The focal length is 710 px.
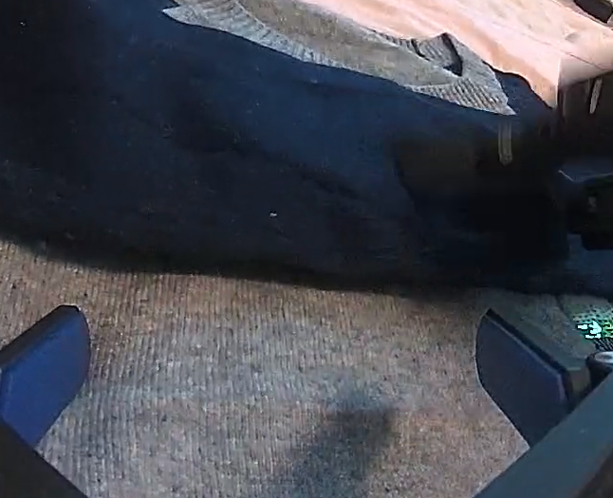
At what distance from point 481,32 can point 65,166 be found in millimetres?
353

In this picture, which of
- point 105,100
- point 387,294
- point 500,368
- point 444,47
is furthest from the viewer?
point 444,47

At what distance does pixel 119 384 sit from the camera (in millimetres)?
140

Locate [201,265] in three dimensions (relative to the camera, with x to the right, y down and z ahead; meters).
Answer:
(-0.026, 0.004, 0.175)

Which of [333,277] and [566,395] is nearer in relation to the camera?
[566,395]

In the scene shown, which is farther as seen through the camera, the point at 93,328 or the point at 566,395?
the point at 93,328

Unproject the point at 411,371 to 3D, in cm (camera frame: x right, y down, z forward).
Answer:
(2.8, 3.3, 18.6)

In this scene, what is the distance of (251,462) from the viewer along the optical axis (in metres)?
0.143

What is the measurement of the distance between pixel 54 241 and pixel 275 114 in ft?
0.274

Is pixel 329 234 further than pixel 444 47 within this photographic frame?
No

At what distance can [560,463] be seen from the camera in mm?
75

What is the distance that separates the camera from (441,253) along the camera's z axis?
211mm

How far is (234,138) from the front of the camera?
0.196m

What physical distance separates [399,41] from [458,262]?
0.200 m

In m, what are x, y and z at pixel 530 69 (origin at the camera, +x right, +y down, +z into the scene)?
(0.149, -0.115, 0.443)

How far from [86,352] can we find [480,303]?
0.135 m

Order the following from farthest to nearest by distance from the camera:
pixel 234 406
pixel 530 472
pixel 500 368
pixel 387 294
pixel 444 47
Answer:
pixel 444 47 → pixel 387 294 → pixel 234 406 → pixel 500 368 → pixel 530 472

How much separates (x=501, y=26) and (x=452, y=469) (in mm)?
441

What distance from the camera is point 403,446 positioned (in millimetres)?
165

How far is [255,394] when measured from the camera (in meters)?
0.156

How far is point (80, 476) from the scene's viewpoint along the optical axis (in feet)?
0.396

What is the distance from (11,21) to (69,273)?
3.21 inches

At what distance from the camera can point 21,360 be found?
104mm
